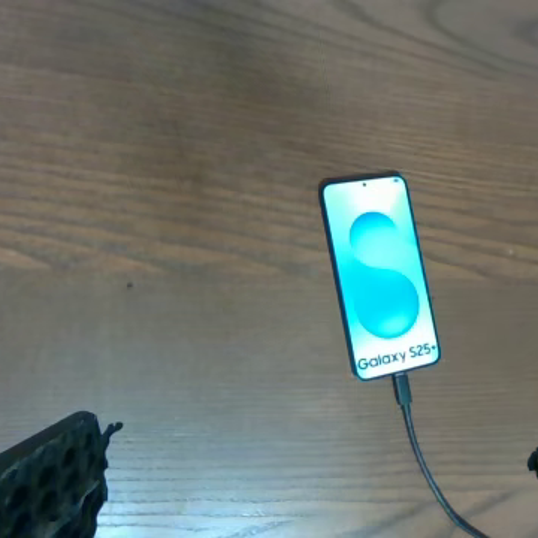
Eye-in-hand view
Prompt: tcp to the phone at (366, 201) along the approach axis, how far
(in metres)
Response: 0.30

Prompt: Determine whether the gripper is lined up with the phone to a tolerance of 0.03 m.
Response: no

